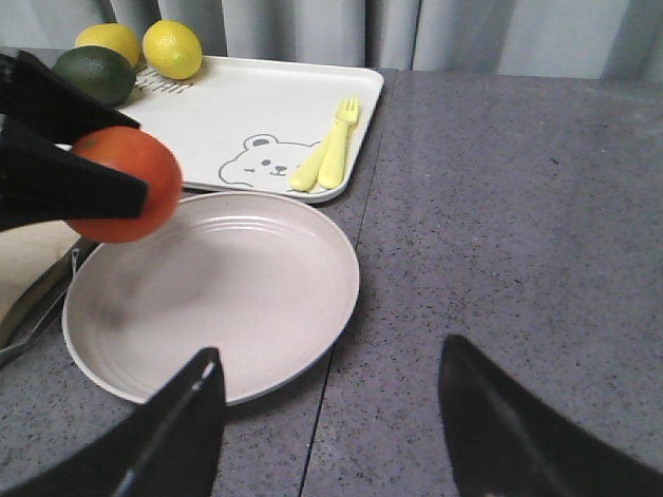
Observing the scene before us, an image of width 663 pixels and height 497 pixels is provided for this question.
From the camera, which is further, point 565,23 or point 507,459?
point 565,23

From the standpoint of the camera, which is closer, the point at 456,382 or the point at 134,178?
the point at 456,382

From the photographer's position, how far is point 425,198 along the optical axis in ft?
1.492

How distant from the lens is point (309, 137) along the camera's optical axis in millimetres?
530

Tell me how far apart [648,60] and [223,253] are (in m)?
0.557

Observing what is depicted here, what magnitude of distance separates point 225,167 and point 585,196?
326 mm

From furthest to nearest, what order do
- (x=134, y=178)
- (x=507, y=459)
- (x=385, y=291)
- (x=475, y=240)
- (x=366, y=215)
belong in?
(x=366, y=215) → (x=475, y=240) → (x=385, y=291) → (x=134, y=178) → (x=507, y=459)

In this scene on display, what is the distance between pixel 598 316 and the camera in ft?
1.140

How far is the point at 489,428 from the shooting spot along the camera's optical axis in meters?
0.085

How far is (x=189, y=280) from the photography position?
0.389 metres

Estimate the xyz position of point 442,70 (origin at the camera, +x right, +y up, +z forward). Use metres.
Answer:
(0.143, 0.228, 0.660)

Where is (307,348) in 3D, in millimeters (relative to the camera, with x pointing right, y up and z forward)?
(-15, -64, 330)

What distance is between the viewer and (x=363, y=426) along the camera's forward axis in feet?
0.976

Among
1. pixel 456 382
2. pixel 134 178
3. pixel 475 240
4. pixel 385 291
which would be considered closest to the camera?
pixel 456 382

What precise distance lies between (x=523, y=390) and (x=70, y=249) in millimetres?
385

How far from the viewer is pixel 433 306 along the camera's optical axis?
362mm

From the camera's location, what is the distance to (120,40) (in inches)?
24.81

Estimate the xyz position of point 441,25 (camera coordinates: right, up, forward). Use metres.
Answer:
(0.133, 0.269, 0.624)

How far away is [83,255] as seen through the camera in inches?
15.84

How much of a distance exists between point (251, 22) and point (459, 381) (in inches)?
26.30

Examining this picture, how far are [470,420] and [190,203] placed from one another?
36.2 centimetres

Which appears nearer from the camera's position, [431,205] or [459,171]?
[431,205]

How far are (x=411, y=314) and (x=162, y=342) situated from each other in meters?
0.168
